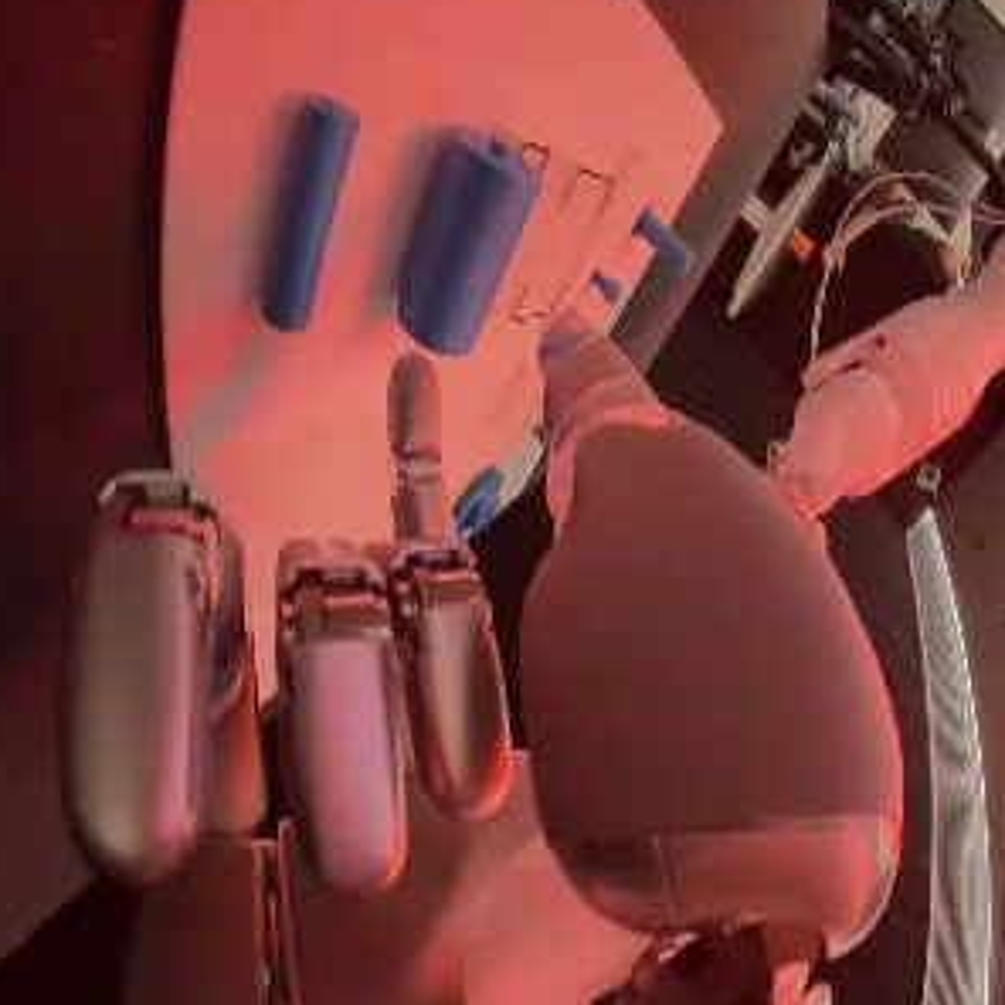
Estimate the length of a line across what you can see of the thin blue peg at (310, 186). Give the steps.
Physical size: about 4.9 cm
Edges: (276, 326), (332, 102)
Size in pixels = sqrt((332 - 276)^2 + (326 - 102)^2) = 231 px
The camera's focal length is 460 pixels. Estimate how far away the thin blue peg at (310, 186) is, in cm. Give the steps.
Distance from the camera = focal length * physical size / size in pixels = 460 * 4.9 / 231 = 9.8 cm
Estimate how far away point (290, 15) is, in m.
0.074
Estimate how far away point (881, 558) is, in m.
2.020
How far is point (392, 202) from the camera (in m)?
0.135
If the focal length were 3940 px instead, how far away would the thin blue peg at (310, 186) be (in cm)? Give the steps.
Distance from the camera = focal length * physical size / size in pixels = 3940 * 4.9 / 231 = 83.6 cm
